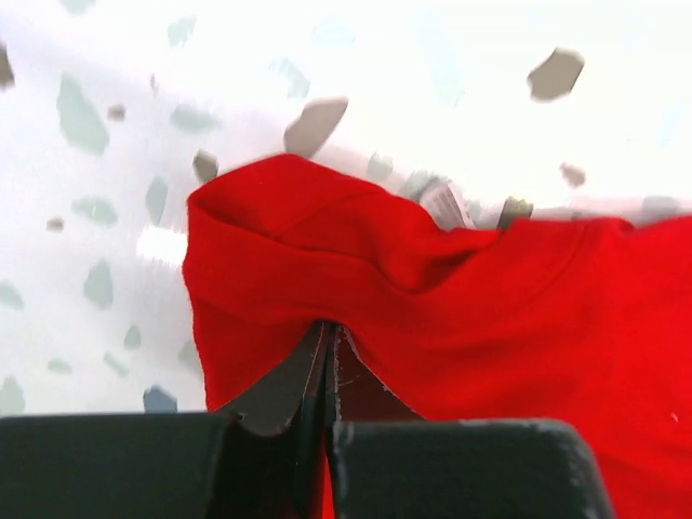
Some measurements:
<question>Find the distance between the point at (333, 57) and the camera. Tell me briefly.</question>
<answer>In camera coordinates, the point at (333, 57) has a depth of 12.8cm.</answer>
<question>Find the distance between the point at (68, 402) and the camera. Tell me briefly.</question>
<answer>In camera coordinates, the point at (68, 402) has a depth of 15.3cm.</answer>
<question>Find the distance between the point at (157, 123) and the camera. Tell me briefly.</question>
<answer>In camera coordinates, the point at (157, 123) has a depth of 12.9cm.</answer>
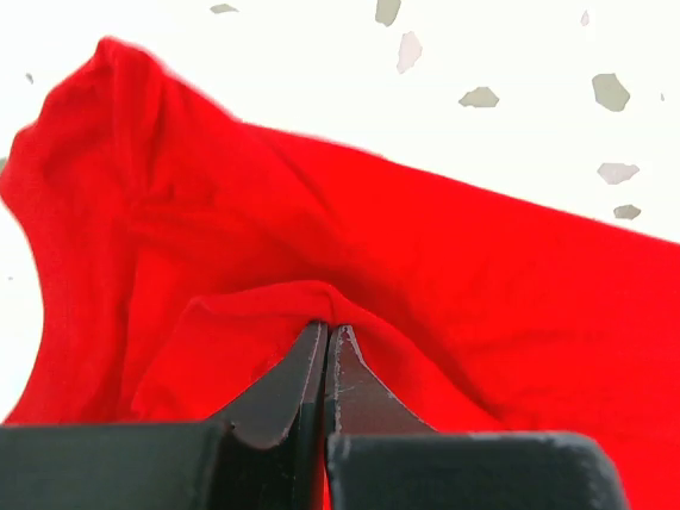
<question>Find the distance between the point at (4, 188) and the camera. Tell me briefly.</question>
<answer>In camera coordinates, the point at (4, 188) has a depth of 22.1cm.</answer>
<question>Find the distance between the point at (587, 434) and the camera. Tell me briefly.</question>
<answer>In camera coordinates, the point at (587, 434) has a depth of 23.3cm.</answer>
<question>Find the distance between the point at (29, 215) and the camera. Tell me briefly.</question>
<answer>In camera coordinates, the point at (29, 215) has a depth of 22.4cm.</answer>
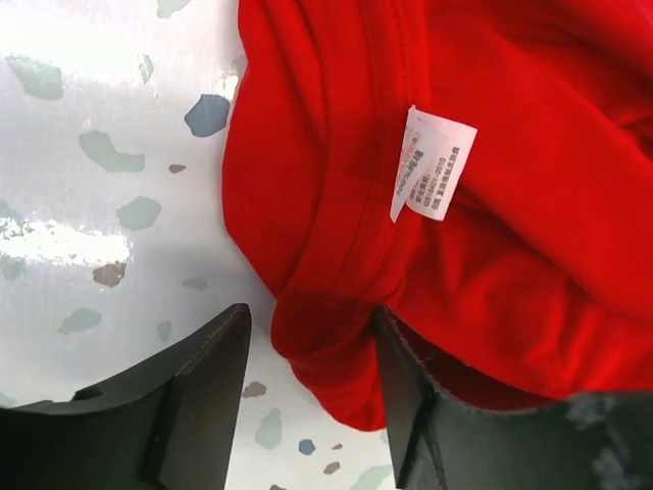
<question>Find the distance between the point at (35, 123) and the camera. Tell me briefly.</question>
<answer>In camera coordinates, the point at (35, 123) has a depth of 11.8cm.</answer>
<question>Find the distance between the point at (418, 378) and the camera. Tell me briefly.</question>
<answer>In camera coordinates, the point at (418, 378) has a depth of 8.3cm.</answer>
<question>Find the distance between the point at (420, 360) and the camera. Tell me briefly.</question>
<answer>In camera coordinates, the point at (420, 360) has a depth of 9.2cm.</answer>
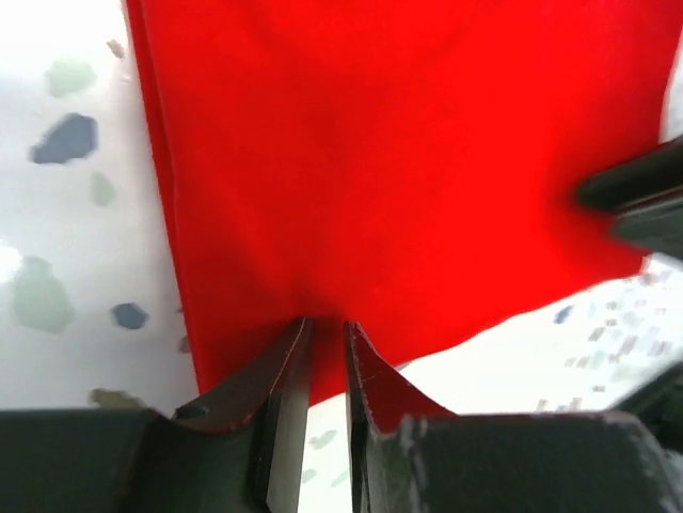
<question>Find the distance between the point at (586, 186) and the camera. Tell me briefly.</question>
<answer>In camera coordinates, the point at (586, 186) has a depth of 20.3cm.</answer>
<question>Find the distance between the point at (77, 326) and the camera. Tell me briefly.</question>
<answer>In camera coordinates, the point at (77, 326) has a depth of 11.2cm.</answer>
<question>Find the distance between the point at (311, 49) and the camera. Tell me briefly.</question>
<answer>In camera coordinates, the point at (311, 49) has a depth of 11.9cm.</answer>
